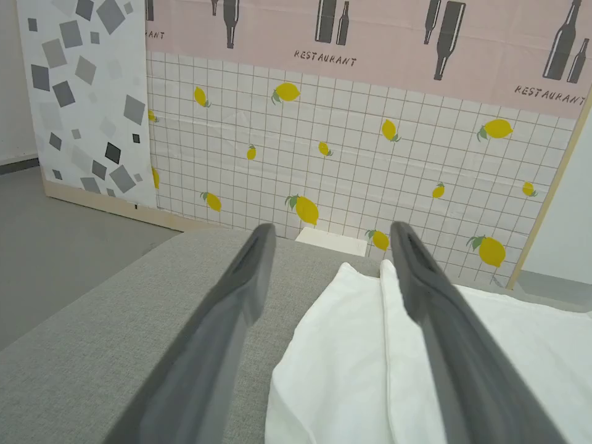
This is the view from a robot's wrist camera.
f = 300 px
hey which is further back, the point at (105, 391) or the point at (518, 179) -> The point at (518, 179) is further away.
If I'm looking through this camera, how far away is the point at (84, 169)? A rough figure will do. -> Roughly 125cm.
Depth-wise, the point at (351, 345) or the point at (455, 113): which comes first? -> The point at (351, 345) is closer.
